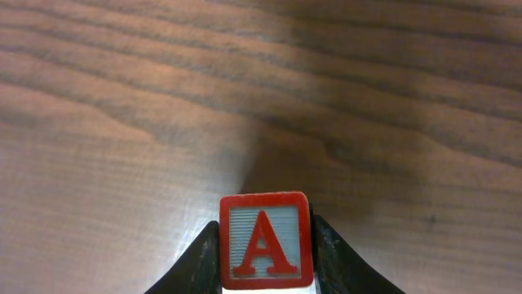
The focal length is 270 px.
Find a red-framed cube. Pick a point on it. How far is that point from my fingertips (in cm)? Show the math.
Where the fingertips would meet: at (258, 243), depth ≈ 9.5 cm
Red-framed cube: at (265, 238), depth ≈ 8.3 cm
Ahead = object depth - fingertip depth = 8.3 - 9.5 = -1.2 cm
Right of the fingertips ≈ 0.2 cm
Down from the fingertips ≈ -0.6 cm
Total distance = sqrt(ahead^2 + right^2 + down^2) = sqrt((-1.2)^2 + 0.2^2 + (-0.6)^2) = 1.4 cm
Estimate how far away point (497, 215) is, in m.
0.107
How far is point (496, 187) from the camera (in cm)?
10.8
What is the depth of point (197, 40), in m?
0.123
